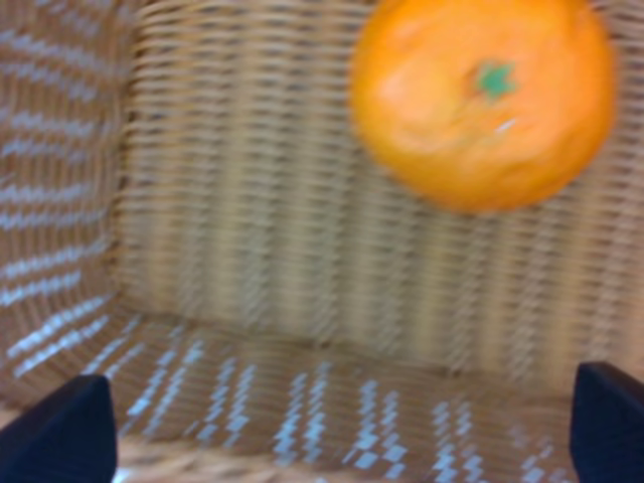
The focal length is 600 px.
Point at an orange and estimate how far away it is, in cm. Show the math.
Position in the image: (484, 100)
Endpoints: (350, 105), (612, 105)
Size in pixels = 612 - 350 = 262 px
Actual size ~ 6.7 cm
Distance from the camera = focal length * actual size / size in pixels = 600 * 6.7 / 262 = 15.3 cm
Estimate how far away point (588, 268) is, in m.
0.209
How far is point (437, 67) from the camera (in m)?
0.156
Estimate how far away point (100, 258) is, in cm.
21.7
